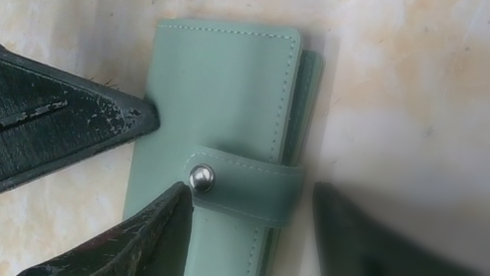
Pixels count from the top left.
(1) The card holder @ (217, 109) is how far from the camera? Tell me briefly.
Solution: Somewhere near 162 millimeters.
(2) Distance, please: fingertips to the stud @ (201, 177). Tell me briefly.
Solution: I'd put it at 21 millimeters.
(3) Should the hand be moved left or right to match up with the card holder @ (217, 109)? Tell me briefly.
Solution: Left, as far as I can tell.
